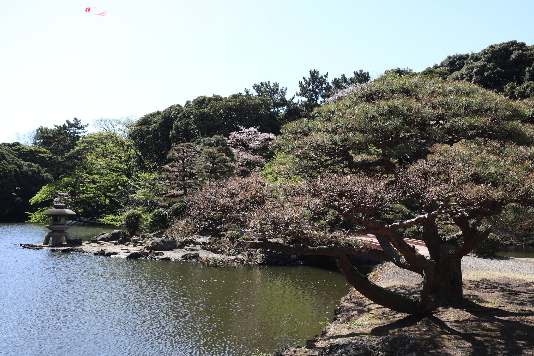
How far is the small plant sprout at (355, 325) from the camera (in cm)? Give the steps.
Endpoints: (348, 324), (363, 324)
Actual span ≈ 25.1 cm
Span in pixels = 363 − 348 = 15 px
Focal length ≈ 350 px
Depth = focal length × actual span ÷ span in pixels = 350 × 25.1 ÷ 15 = 585.7 cm
